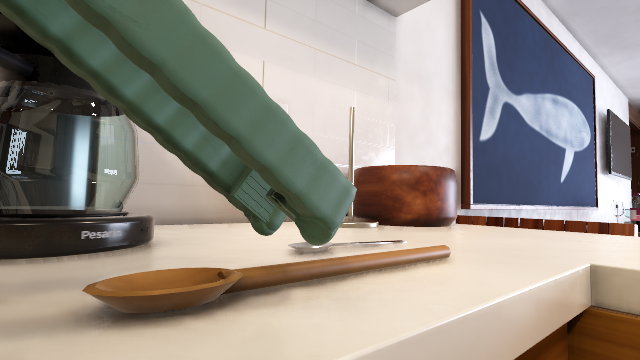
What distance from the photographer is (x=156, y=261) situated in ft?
0.891

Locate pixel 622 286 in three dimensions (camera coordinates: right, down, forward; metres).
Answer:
(0.268, 0.094, 0.296)

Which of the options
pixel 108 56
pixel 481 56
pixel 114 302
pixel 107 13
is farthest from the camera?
pixel 481 56

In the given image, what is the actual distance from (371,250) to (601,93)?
3.699 m

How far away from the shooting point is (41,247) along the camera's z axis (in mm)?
268

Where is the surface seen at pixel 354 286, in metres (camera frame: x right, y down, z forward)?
(0.021, 0.066, 0.207)

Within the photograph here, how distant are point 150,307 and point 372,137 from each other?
2.991 feet

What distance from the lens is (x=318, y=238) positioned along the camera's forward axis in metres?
0.179

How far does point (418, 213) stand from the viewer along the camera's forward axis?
0.727 m

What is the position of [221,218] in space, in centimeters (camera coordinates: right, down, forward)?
(-20.5, 8.0, 69.7)

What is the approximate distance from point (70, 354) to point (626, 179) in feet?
14.805

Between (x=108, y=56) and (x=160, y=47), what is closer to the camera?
(x=160, y=47)

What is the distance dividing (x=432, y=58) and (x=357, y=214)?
761mm

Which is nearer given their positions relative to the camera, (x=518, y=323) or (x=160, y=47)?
(x=160, y=47)

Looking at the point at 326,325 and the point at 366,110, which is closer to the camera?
the point at 326,325

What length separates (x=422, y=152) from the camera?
117.8 cm

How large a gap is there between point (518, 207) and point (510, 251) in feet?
4.689

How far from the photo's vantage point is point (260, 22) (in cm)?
77.2

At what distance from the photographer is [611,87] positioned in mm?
3274

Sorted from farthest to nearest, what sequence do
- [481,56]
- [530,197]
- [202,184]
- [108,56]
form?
[530,197], [481,56], [202,184], [108,56]

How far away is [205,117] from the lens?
0.458 feet

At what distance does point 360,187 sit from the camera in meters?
0.799

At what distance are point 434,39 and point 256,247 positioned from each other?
1181 mm
